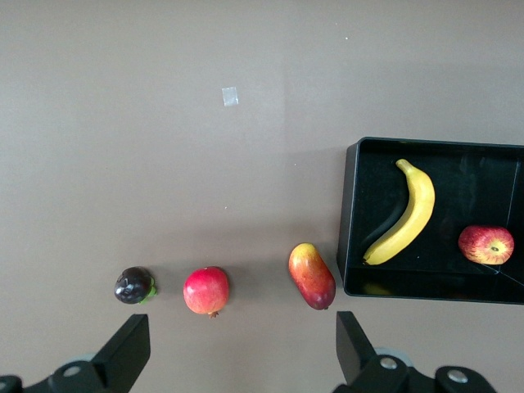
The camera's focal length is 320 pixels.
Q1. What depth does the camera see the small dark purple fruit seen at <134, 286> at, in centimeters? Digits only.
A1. 53.8

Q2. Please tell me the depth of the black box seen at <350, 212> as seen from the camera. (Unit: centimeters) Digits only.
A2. 48.0

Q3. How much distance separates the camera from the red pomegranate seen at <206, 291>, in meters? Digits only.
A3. 0.521

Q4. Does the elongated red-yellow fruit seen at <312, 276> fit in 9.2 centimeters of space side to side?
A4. yep

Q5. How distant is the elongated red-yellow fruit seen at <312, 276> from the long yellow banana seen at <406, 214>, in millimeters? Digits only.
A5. 196

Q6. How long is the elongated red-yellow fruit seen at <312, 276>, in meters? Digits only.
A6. 0.114

